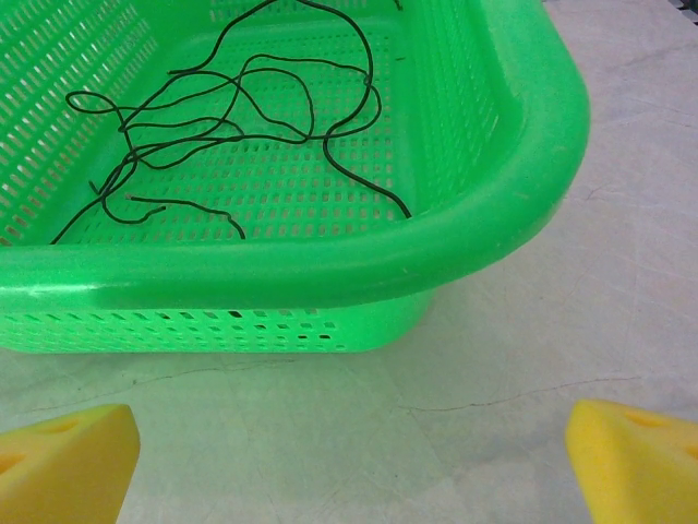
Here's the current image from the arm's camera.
<question>what depth is pixel <517, 285> at
Use a full sentence.</question>
<answer>The camera sees pixel <517, 285> at a depth of 0.185 m.</answer>
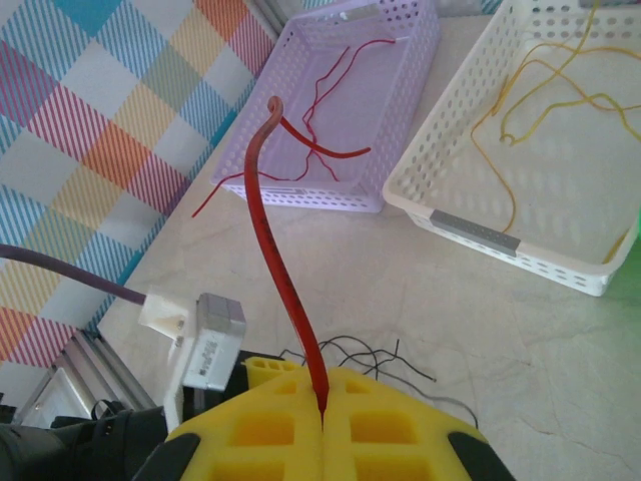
<question>what depth is pixel <268, 404> at
Use a full sentence.</question>
<answer>The camera sees pixel <268, 404> at a depth of 0.073 m.</answer>
